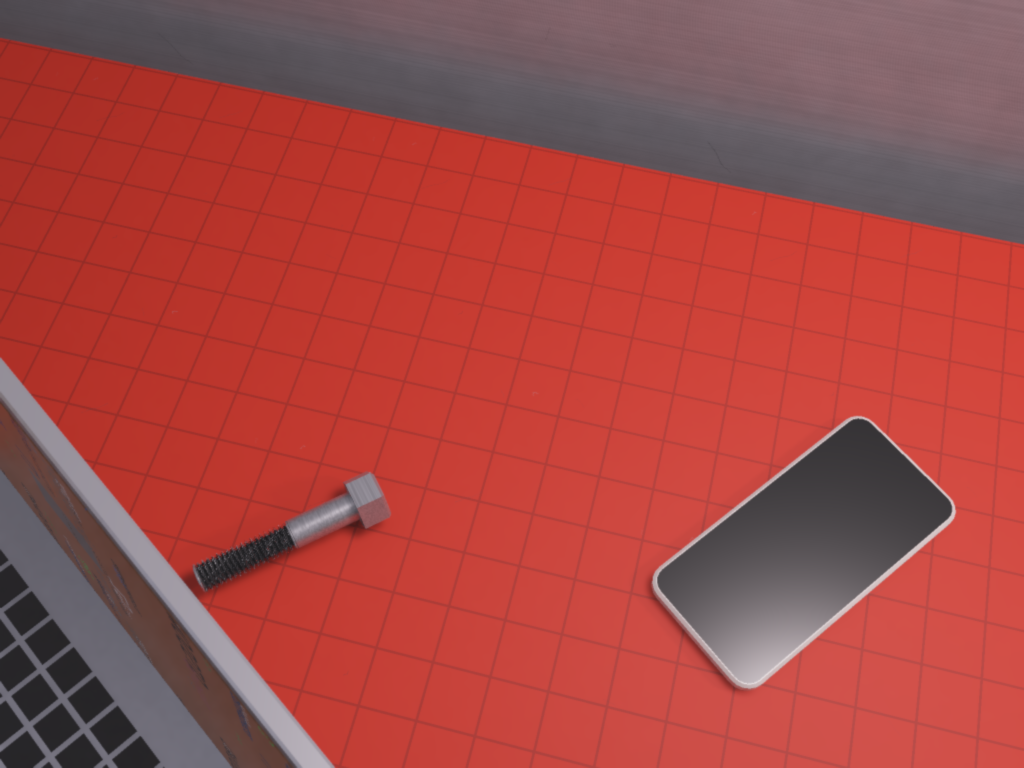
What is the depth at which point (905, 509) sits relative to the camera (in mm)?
604

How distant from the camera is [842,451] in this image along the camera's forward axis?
619mm

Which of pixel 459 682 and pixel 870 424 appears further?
pixel 870 424

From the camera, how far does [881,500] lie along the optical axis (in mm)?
606

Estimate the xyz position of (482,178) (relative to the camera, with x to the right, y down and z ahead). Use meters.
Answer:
(-0.018, -0.125, 0.711)

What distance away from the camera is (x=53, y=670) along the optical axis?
0.561 meters

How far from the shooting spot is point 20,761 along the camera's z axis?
541mm

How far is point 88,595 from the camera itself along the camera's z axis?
0.579 meters

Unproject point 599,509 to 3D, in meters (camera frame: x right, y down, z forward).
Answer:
(0.046, 0.066, 0.613)

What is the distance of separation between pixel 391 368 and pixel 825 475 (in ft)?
0.794

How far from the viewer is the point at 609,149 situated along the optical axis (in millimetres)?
780

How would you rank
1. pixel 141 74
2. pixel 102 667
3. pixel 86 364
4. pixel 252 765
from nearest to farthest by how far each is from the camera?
1. pixel 252 765
2. pixel 102 667
3. pixel 86 364
4. pixel 141 74

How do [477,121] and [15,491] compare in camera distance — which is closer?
[15,491]

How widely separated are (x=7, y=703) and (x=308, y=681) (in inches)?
5.55

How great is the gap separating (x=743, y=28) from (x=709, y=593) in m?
0.316

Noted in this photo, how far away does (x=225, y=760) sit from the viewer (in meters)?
0.543

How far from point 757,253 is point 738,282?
0.024 meters
